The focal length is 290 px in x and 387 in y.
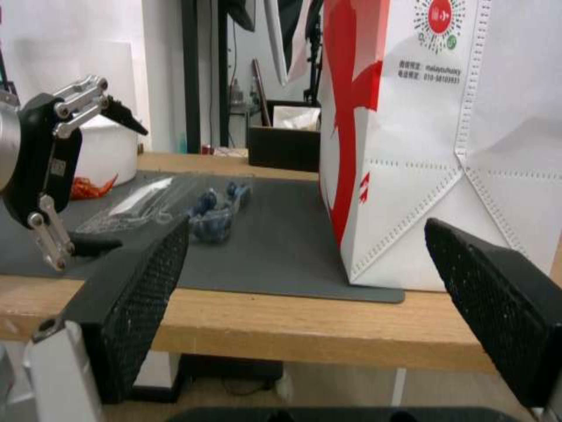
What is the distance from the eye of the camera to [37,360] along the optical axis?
6.0 cm

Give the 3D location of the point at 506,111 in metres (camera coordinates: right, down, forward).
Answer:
(0.197, -0.067, 0.249)

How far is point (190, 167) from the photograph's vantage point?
28.01 inches

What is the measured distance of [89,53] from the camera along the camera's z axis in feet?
2.54

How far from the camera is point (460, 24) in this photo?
0.24 metres

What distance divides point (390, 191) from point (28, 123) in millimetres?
318

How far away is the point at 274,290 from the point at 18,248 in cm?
30.6

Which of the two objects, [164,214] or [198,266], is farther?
[164,214]

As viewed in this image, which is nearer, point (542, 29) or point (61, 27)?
point (542, 29)

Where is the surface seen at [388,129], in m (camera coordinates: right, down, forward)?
(0.094, -0.056, 0.253)

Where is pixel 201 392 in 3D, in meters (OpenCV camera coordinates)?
(-0.332, 0.556, 1.177)

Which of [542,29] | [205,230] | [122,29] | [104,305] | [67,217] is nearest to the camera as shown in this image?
[104,305]

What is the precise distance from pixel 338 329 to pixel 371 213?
0.286ft

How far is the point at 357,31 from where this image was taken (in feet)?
0.89

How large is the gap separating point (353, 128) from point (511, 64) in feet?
0.44

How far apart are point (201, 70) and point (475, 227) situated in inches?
41.18

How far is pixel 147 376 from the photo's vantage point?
1.12m

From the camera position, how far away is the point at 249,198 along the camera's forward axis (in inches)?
20.37

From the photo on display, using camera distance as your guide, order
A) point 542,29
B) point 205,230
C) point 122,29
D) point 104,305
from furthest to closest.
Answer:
point 122,29
point 205,230
point 542,29
point 104,305

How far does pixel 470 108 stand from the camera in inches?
9.88

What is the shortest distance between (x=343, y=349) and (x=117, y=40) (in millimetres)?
902

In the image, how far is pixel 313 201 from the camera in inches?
20.78

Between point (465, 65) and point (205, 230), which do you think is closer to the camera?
point (465, 65)
